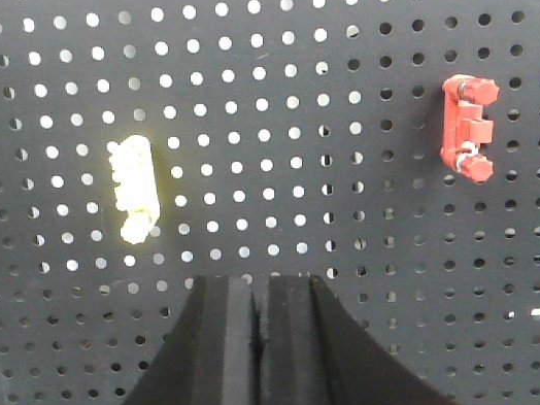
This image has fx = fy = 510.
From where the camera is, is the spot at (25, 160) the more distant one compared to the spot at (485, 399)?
no
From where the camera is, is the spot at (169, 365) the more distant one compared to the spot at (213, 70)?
no
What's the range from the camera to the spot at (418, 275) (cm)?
29.2 centimetres
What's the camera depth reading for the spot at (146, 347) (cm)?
30.1 centimetres
